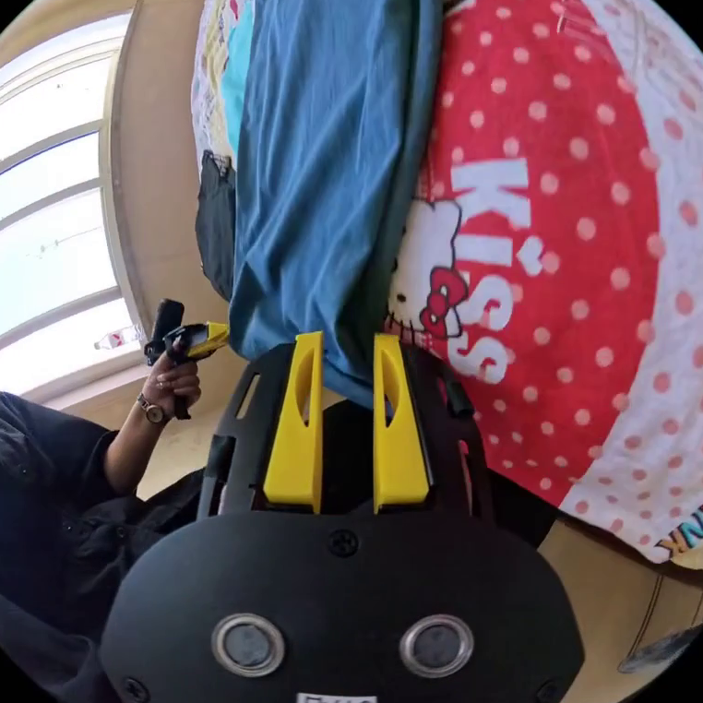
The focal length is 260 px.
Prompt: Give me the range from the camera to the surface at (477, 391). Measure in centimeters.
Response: 17.1

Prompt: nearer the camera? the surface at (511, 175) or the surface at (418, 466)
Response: surface at (418, 466)

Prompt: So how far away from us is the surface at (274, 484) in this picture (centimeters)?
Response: 6.2

